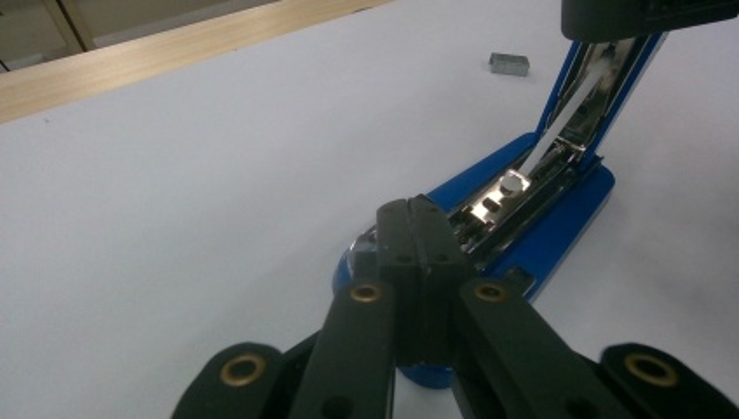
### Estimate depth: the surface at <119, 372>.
Close to 0.114 m.

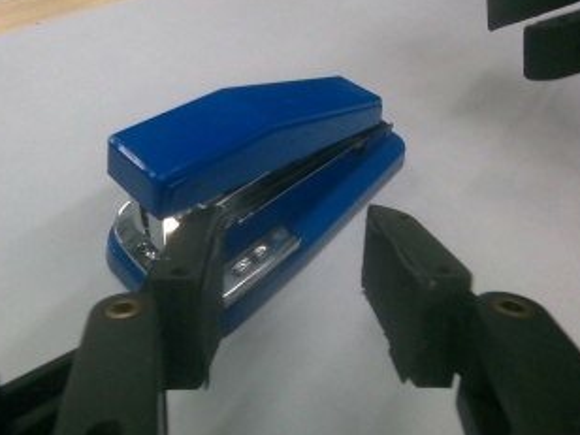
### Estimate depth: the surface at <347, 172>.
Close to 0.173 m.

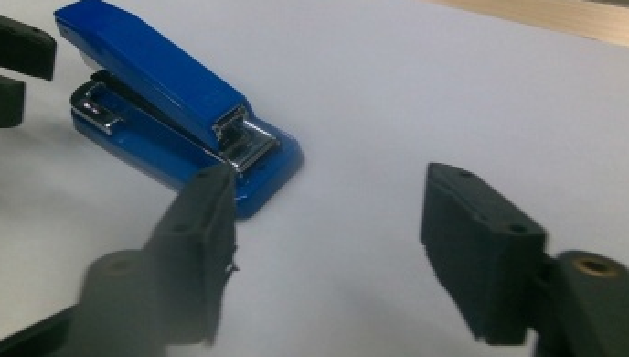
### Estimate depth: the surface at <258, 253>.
Close to 0.155 m.

